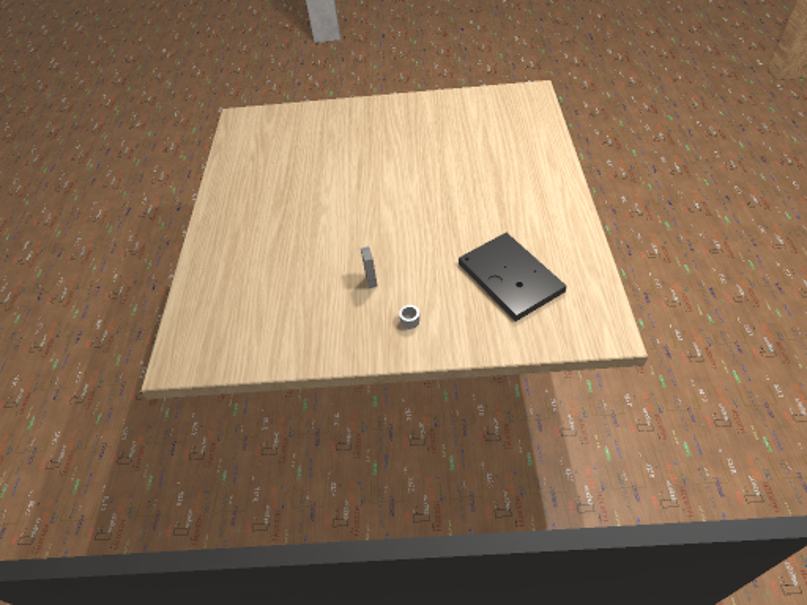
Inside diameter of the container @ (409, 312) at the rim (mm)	26
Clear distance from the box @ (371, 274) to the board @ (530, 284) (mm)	157
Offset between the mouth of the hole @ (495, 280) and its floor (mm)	4
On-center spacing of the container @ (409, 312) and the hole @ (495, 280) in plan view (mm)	167
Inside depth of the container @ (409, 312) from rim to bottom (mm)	20
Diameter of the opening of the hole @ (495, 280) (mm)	27
